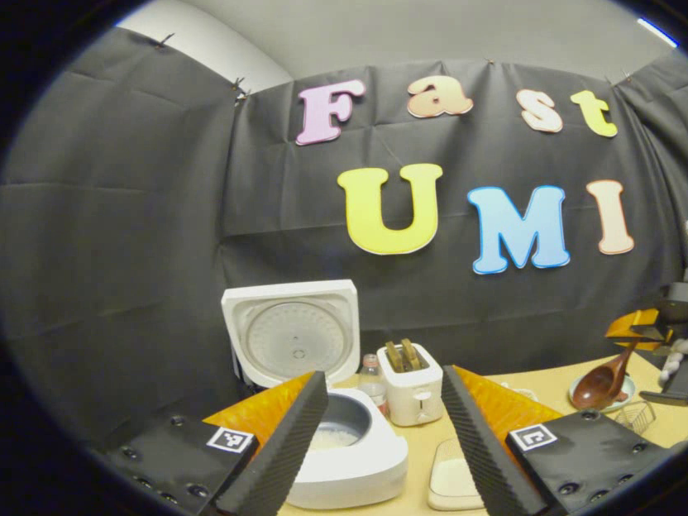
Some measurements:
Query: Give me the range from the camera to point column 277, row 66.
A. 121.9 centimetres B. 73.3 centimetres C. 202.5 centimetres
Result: C
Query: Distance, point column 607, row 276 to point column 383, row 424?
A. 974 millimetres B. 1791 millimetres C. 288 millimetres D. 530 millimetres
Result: A
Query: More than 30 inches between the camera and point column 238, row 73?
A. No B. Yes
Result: B
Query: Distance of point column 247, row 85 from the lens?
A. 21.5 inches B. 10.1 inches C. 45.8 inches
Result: C
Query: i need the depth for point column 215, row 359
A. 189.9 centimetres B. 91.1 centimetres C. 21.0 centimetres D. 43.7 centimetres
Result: B
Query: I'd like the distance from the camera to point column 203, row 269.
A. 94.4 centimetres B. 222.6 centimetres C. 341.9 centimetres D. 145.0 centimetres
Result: A
